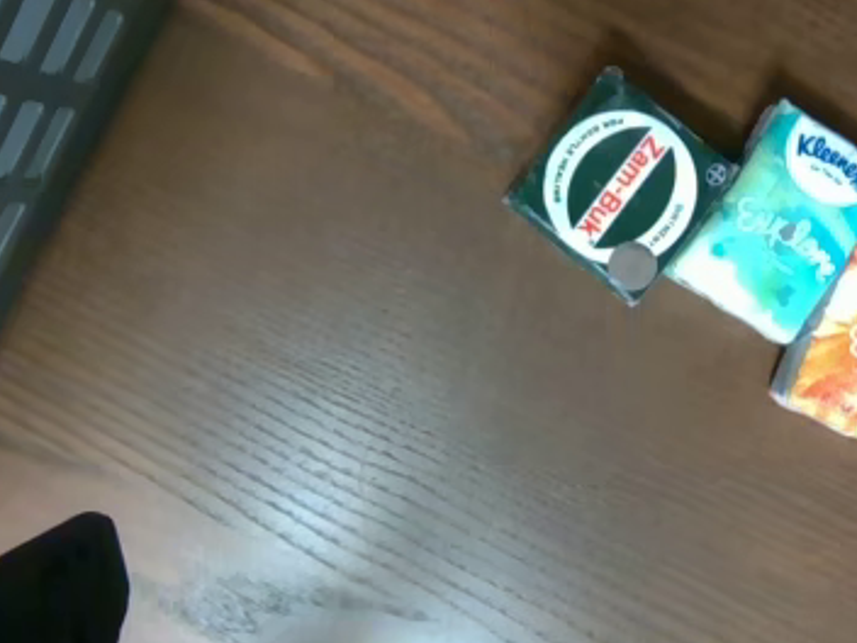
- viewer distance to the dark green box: 285 mm.
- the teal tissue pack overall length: 73 mm.
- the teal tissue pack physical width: 47 mm.
